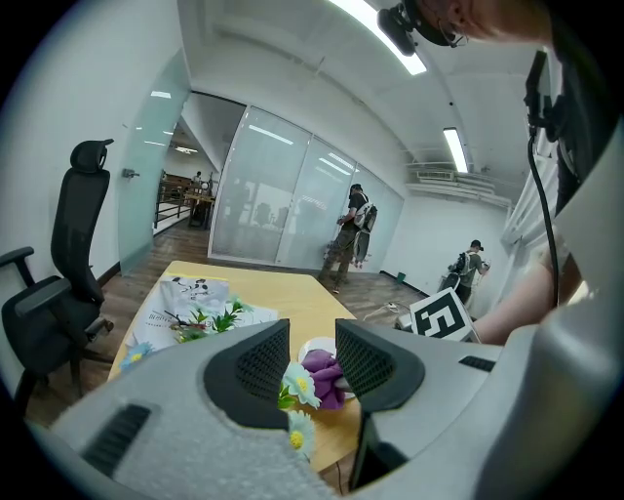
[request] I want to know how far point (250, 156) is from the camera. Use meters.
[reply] Roughly 1.79 m from the viewpoint.
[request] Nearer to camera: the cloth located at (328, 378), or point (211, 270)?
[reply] Closer: the cloth located at (328, 378)
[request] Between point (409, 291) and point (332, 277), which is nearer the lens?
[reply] I'd say point (332, 277).
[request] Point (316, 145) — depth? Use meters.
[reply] I'd say 2.14 m.
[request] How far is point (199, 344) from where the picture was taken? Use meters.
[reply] The camera is 0.06 m from point (199, 344).
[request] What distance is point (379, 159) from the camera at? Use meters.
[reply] 2.82 m or so.
